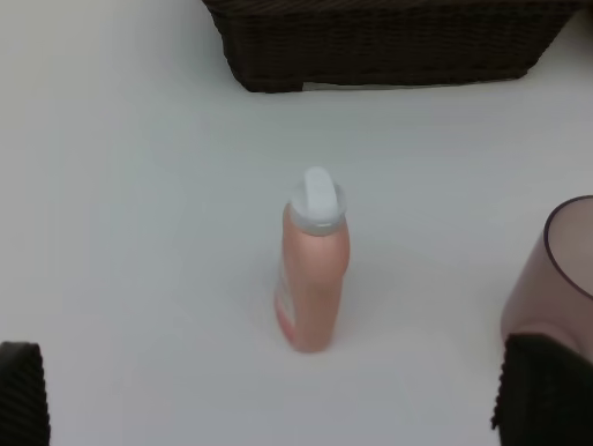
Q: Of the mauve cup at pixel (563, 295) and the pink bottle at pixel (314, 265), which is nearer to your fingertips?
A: the pink bottle
